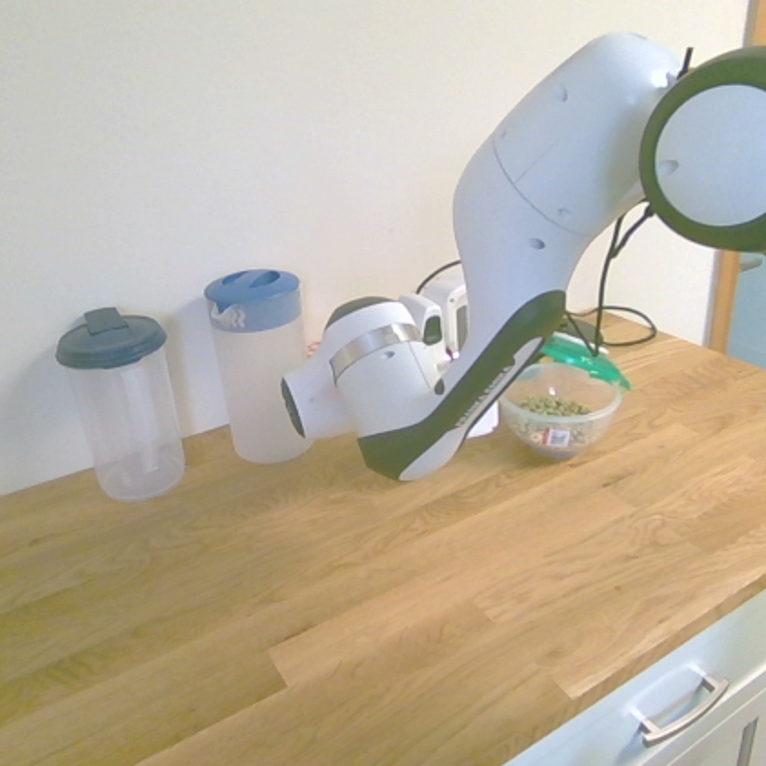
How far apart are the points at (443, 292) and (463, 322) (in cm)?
4.4
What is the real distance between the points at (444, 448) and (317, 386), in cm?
14.7
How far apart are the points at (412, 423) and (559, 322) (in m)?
0.159
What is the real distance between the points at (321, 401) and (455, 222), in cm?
25.8
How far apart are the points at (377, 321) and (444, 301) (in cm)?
13.3
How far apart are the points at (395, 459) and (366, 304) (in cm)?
15.0
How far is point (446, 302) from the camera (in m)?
0.780
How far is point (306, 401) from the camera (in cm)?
72.1
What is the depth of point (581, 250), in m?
0.522
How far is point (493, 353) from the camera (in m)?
0.551
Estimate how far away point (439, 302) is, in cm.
78.8
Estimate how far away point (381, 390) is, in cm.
65.4
